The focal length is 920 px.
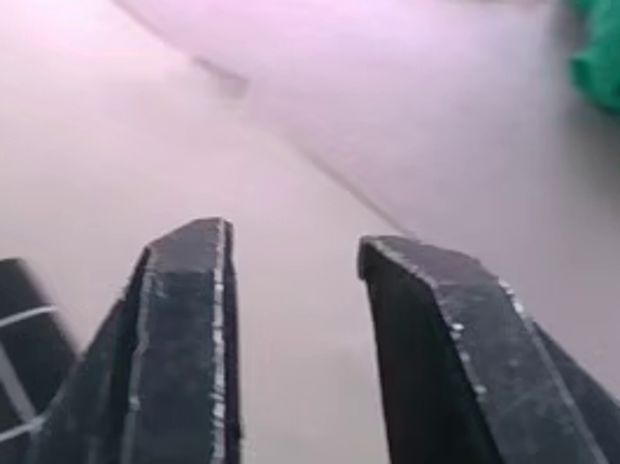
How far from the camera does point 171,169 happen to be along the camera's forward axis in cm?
38.8

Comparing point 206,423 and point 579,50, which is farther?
point 579,50

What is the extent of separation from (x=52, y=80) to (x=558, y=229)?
0.799 ft

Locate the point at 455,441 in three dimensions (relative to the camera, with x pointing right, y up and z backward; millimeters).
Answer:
(11, -15, -71)

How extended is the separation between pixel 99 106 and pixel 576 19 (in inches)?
10.90

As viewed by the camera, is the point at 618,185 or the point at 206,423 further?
the point at 618,185

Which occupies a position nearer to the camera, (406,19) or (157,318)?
(157,318)

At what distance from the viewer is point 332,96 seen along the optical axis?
1.449 ft

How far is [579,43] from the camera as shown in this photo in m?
0.50

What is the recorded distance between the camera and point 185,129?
41.2 centimetres

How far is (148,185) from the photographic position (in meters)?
0.38

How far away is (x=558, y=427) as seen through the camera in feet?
0.22

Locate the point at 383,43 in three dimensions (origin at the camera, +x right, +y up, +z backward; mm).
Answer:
(39, 101, -489)

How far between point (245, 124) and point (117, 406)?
35.8cm

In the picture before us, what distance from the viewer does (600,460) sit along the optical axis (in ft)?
0.22

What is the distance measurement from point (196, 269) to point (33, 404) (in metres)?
0.21

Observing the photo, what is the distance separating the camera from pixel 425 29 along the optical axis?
505 millimetres

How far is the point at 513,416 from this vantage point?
6.8cm

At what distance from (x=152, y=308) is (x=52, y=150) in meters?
0.34

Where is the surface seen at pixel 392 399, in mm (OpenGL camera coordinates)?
(8, -15, -88)

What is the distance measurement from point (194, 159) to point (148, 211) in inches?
1.60
